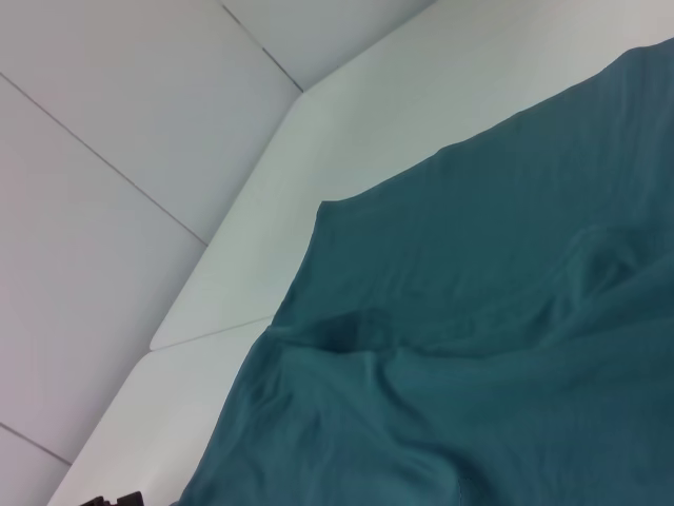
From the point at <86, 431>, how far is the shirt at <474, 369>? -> ~66.2 cm
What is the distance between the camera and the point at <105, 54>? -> It's about 97.0 cm away.
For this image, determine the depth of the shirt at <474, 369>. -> The camera is 41.7 cm from the shirt at <474, 369>.
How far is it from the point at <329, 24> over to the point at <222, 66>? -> I'd say 19.7 cm.
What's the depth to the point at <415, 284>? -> The depth is 52.9 cm.
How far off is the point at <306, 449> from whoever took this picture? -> I'd say 49.0 cm.
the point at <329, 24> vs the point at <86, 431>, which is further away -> The point at <329, 24> is farther.
